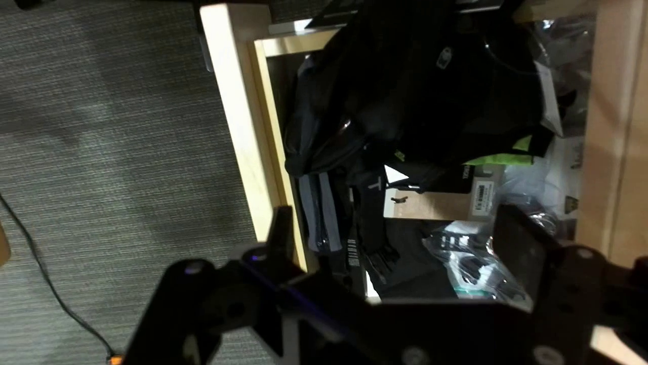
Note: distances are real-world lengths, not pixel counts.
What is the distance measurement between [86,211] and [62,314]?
1.529ft

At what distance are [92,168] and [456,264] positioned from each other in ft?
3.43

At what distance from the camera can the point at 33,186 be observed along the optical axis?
3.615ft

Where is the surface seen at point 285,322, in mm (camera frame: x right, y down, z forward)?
(-10, 36, 95)

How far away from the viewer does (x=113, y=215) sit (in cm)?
112.2

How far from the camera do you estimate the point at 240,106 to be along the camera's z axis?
0.876 feet

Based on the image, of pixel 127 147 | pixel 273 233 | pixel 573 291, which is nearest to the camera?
pixel 573 291

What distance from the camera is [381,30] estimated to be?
25.3cm

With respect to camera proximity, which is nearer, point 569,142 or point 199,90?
point 569,142

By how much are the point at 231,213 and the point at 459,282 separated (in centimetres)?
79.1

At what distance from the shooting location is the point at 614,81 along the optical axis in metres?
0.15

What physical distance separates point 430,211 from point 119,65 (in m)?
0.89

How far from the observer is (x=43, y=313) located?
1313 millimetres

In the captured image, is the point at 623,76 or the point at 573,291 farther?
the point at 623,76

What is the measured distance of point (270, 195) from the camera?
29.8 cm

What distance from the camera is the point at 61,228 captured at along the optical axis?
3.798ft

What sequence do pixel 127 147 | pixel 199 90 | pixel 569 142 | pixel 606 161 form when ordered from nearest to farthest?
pixel 606 161
pixel 569 142
pixel 199 90
pixel 127 147

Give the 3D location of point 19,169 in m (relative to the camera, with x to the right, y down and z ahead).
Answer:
(-0.893, -0.040, 1.082)

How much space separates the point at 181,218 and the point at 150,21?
53.9 cm

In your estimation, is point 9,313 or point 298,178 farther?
point 9,313

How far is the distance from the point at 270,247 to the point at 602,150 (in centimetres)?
15.6

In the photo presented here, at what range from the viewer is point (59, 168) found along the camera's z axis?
1.07 meters

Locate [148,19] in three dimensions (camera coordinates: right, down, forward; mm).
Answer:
(-422, -389, 879)
